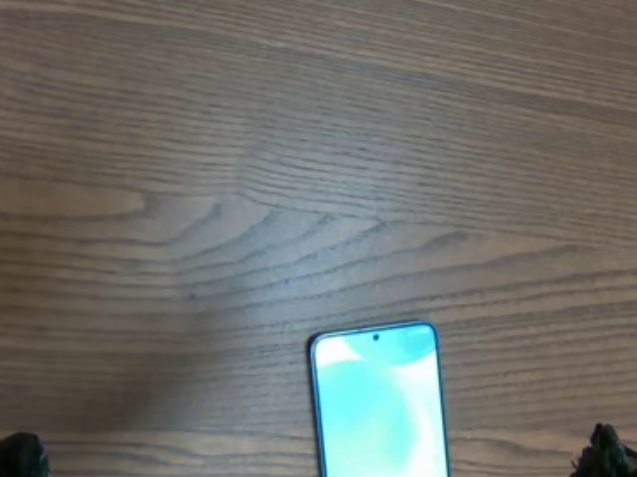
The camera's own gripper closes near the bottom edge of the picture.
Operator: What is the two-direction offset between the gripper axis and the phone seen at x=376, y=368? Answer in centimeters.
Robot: 3.1 centimeters right and 11.4 centimeters down
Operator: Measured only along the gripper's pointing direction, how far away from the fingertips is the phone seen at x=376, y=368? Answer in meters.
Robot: 0.183 meters
